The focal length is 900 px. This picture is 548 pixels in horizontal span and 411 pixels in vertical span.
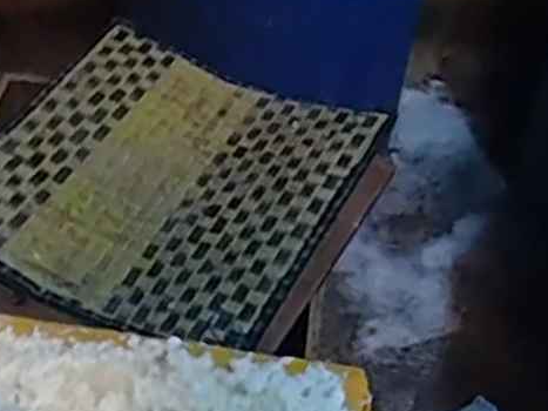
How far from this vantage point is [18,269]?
1.124m

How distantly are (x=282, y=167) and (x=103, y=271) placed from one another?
0.288m

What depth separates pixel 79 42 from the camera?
2189mm

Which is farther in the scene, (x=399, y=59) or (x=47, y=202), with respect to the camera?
(x=399, y=59)

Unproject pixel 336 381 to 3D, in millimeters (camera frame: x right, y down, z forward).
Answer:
(42, 120, 618)

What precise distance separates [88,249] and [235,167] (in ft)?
0.796

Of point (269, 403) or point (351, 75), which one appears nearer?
point (269, 403)

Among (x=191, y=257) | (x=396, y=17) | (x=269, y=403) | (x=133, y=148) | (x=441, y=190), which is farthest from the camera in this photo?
(x=441, y=190)

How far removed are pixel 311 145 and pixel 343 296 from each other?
0.662 meters

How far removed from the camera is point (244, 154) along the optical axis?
1.286 metres

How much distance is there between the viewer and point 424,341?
72.55 inches

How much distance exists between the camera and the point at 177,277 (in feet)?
3.692

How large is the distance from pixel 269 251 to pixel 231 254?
4.8 centimetres

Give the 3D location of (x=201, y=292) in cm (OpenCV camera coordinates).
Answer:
(-8.9, 10.7, 110.0)

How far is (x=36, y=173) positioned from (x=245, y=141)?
0.986 feet

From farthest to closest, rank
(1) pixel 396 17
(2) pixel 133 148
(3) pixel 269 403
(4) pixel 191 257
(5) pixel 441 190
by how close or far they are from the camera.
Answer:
1. (5) pixel 441 190
2. (1) pixel 396 17
3. (2) pixel 133 148
4. (4) pixel 191 257
5. (3) pixel 269 403

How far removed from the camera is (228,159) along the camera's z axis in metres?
1.280

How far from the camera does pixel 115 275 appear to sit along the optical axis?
1.135 meters

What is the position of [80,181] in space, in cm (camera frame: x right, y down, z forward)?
(-26.6, -3.3, 123.0)

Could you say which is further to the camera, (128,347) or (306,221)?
(306,221)

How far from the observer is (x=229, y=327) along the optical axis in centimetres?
104.9

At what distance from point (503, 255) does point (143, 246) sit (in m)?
1.219

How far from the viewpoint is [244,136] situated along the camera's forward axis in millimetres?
1311
